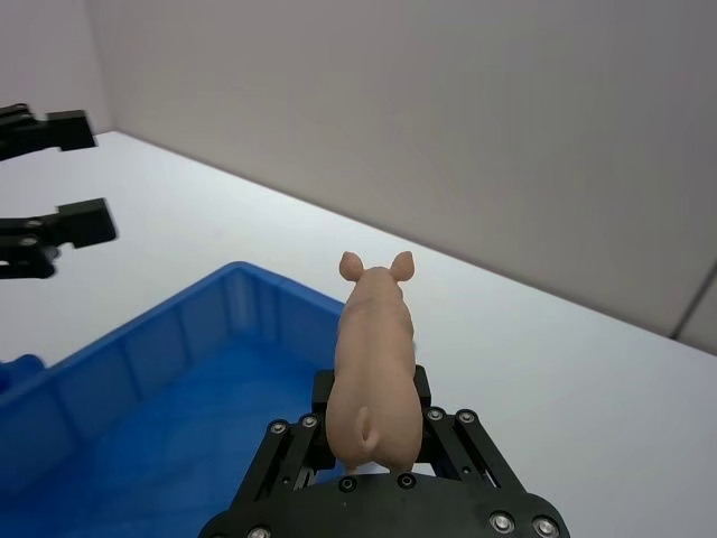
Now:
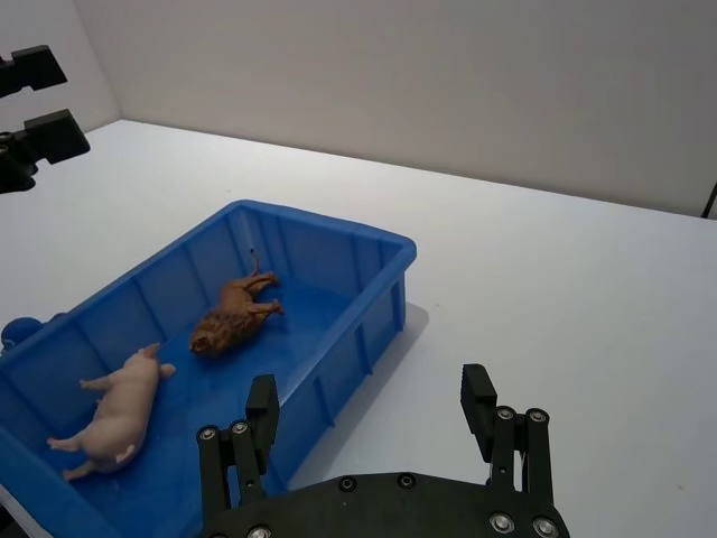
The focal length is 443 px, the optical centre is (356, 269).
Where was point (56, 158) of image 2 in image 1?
[82, 243]
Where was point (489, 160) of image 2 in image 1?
[481, 245]
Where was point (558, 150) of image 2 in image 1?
[549, 249]
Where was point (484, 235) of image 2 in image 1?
[472, 324]
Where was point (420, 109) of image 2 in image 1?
[423, 185]
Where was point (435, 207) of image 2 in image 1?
[426, 286]
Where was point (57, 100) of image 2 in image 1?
[52, 105]
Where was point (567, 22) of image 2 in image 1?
[573, 139]
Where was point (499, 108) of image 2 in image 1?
[498, 200]
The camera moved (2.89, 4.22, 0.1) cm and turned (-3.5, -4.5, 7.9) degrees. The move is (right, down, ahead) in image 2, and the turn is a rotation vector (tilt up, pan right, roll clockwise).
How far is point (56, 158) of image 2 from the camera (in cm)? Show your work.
Match in image 1: (82, 243)
Lens distortion: small
Corrected for the turn = (82, 243) rotated by (3.5, 4.5, -7.9) degrees = (124, 252)
Disparity in y = 252 − 158 = 94 px
Pixels from centre = 252 − 269 = -17 px
Depth = (focal length × move down − pixels from centre × move ahead) / disparity = (443 × 4.22 − (-17) × 0.1) / 94 = (1869.46 − (-1.7)) / 94 = 1871.16 / 94 = 19.9 cm
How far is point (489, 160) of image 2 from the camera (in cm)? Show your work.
Match in image 1: (481, 245)
Lens distortion: small
Corrected for the turn = (481, 245) rotated by (3.5, 4.5, -7.9) degrees = (514, 197)
Disparity in y = 197 − 160 = 37 px
Pixels from centre = 197 − 269 = -72 px
Depth = (focal length × move down − pixels from centre × move ahead) / disparity = (443 × 4.22 − (-72) × 0.1) / 37 = (1869.46 − (-7.2)) / 37 = 1876.66 / 37 = 50.7 cm
